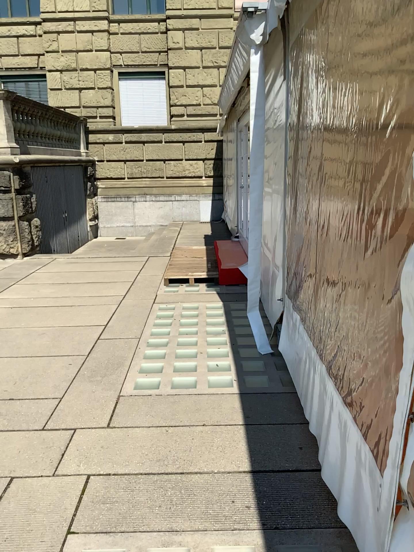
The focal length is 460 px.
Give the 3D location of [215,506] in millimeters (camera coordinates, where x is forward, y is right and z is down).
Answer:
(2146, 45, 1107)

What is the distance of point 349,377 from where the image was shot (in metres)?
2.05

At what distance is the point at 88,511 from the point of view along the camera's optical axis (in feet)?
6.98

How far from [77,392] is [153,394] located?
0.55m

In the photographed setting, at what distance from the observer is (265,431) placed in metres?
2.76

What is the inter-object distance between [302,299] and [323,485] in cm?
122

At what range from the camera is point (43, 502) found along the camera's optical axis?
7.21ft

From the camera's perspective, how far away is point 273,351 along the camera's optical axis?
3.94 metres

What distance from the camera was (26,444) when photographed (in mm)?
2688

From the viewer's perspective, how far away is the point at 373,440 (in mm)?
2031

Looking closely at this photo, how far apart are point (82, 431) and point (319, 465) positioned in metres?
1.41

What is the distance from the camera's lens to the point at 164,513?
2.10m

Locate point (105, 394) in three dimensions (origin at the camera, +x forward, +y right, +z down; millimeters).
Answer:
(3252, -712, 883)

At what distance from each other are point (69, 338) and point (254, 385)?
6.34 feet

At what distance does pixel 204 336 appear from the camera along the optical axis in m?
4.40

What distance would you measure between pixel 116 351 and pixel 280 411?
1664 millimetres

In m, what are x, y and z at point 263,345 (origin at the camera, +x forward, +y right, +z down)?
(4.08, 0.51, 0.67)

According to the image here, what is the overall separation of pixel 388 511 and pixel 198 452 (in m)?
1.33
